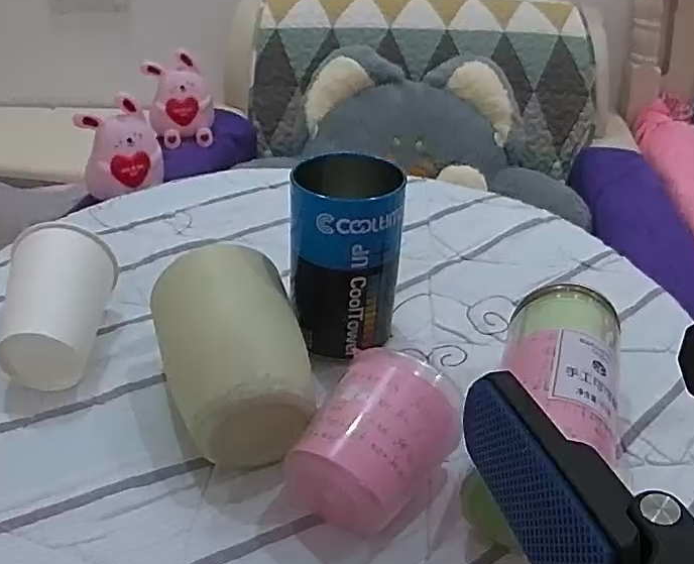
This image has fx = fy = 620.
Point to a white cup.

(55, 306)

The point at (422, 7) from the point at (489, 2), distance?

approx. 140mm

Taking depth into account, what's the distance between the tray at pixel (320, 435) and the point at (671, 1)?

I'd need a view that shows the tray, and this one doesn't.

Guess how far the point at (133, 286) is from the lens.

approx. 430mm

